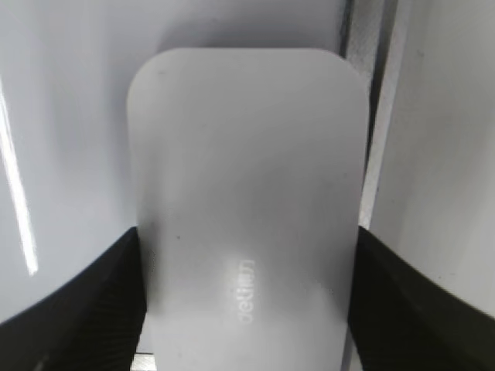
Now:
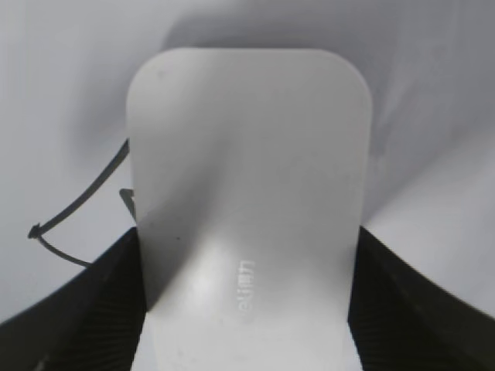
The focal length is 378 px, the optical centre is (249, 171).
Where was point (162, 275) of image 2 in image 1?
moved
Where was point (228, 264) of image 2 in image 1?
moved
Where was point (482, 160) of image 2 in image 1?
out of view
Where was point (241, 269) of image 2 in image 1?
moved
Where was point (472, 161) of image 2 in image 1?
out of view
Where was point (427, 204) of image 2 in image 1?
out of view
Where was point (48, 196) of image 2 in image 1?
out of view
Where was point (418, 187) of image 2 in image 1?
out of view
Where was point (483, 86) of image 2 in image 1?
out of view
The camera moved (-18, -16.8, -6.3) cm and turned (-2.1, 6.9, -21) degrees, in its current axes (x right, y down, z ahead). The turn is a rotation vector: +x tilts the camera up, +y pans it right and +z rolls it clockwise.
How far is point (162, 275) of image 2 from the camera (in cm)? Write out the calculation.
In image 1: it moved, so can't triangulate
Estimated depth ≈ 10.8 cm
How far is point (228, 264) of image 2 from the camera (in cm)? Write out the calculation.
In image 1: it moved, so can't triangulate
Estimated depth ≈ 10.5 cm
